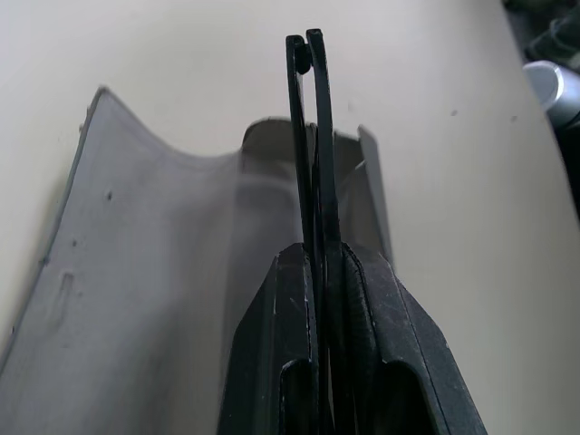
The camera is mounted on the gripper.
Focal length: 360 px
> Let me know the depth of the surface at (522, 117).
Roughly 20.6 centimetres from the viewpoint.
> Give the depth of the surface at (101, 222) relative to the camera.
Estimated at 13.5 centimetres.
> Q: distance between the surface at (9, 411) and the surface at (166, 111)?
I'd say 12.4 centimetres.
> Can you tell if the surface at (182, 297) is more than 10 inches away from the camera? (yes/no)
No
